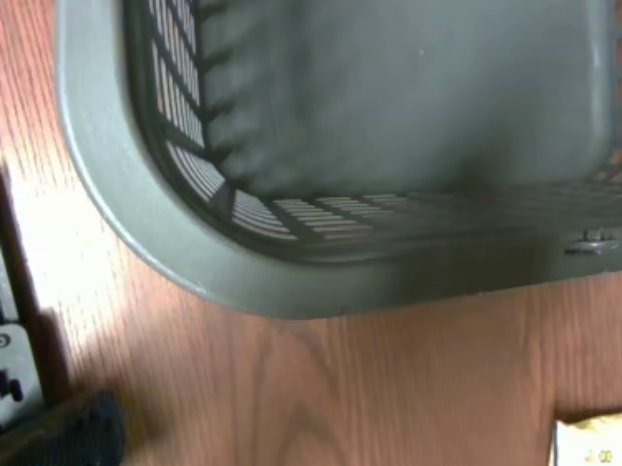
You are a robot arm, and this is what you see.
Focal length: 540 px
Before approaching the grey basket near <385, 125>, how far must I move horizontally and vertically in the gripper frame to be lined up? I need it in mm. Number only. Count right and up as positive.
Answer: 7, -41
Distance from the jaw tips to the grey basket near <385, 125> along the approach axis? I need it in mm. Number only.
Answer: 352
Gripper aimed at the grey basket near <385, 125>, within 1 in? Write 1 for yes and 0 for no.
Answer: 0
